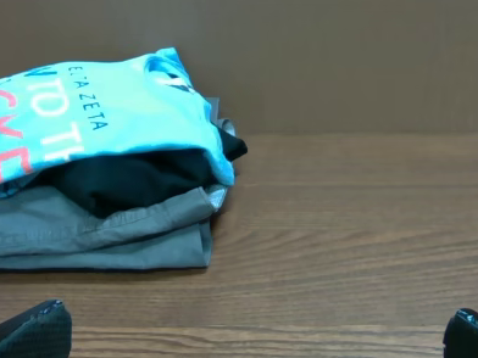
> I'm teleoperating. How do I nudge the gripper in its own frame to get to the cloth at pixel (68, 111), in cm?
18 cm to the left, 3 cm down, 28 cm forward
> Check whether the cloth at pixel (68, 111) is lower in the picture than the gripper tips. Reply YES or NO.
NO
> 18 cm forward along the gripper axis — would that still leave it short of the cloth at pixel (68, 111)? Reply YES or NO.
YES
